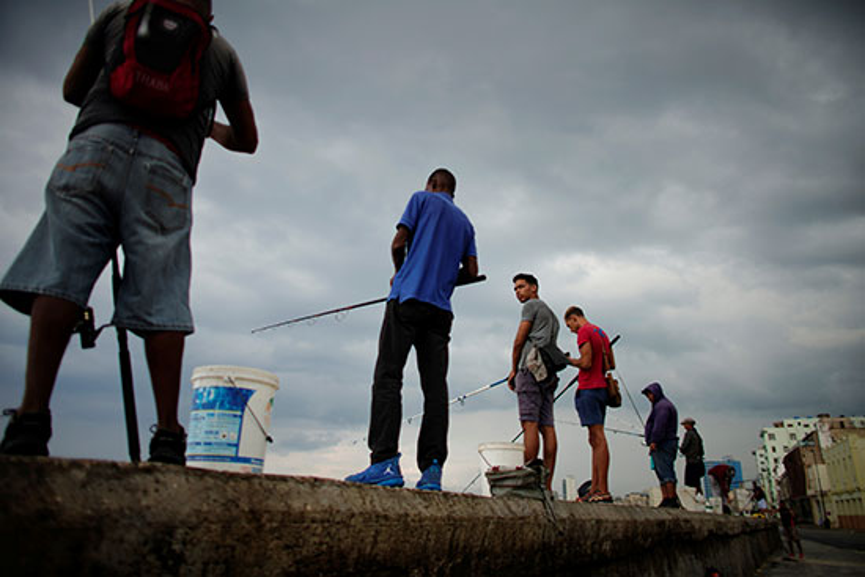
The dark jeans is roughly 0.37 meters across.
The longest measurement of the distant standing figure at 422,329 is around 1.67 meters.
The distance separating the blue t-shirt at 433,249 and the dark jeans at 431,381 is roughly 0.70 meters.
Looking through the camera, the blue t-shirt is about 3.28 meters away.
